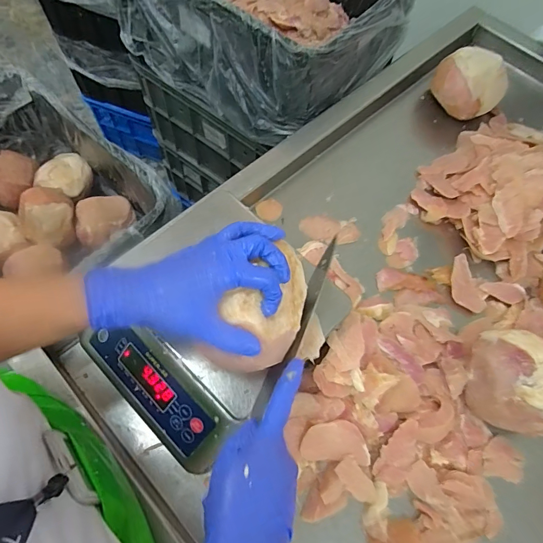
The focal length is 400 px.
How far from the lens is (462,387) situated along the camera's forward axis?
49.3 centimetres

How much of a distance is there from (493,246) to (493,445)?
275 mm

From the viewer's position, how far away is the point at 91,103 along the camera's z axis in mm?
1501

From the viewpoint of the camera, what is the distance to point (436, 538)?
1.479ft

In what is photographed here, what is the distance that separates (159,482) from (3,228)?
0.715 metres

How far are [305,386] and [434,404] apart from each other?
16.7 cm

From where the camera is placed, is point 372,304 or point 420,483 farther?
point 372,304

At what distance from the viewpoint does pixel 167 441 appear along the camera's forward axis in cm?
45.6

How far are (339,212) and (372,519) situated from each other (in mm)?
423

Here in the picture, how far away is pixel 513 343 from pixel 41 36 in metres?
2.552

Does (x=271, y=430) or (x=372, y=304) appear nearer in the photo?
(x=271, y=430)

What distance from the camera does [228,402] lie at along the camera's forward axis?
409 mm

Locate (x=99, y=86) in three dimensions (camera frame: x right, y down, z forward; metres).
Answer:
(-0.593, -0.636, 1.372)

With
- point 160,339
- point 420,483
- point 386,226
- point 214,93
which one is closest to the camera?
point 160,339

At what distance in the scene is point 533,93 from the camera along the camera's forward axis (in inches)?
31.53

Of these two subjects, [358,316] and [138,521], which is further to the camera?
[358,316]

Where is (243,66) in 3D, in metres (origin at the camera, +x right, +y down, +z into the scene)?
(-0.047, -0.341, 0.665)

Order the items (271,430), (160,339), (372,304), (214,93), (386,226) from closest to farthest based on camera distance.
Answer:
(271,430) → (160,339) → (372,304) → (386,226) → (214,93)

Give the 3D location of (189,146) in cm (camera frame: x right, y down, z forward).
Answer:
(-21.1, -32.2, 102.8)

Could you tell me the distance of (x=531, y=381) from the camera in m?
0.444

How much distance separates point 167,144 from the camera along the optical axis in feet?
3.584

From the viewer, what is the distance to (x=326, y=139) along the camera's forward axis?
66.4cm

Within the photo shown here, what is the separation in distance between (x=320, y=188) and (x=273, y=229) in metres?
0.299
